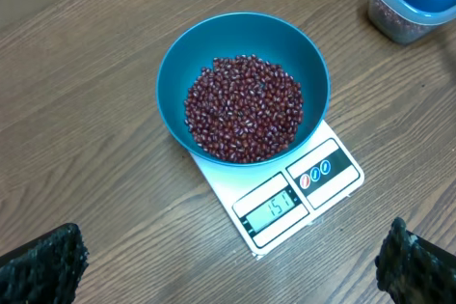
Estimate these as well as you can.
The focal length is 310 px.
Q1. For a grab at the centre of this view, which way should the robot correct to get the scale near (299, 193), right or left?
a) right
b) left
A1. a

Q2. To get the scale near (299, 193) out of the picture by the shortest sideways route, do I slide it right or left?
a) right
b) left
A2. a

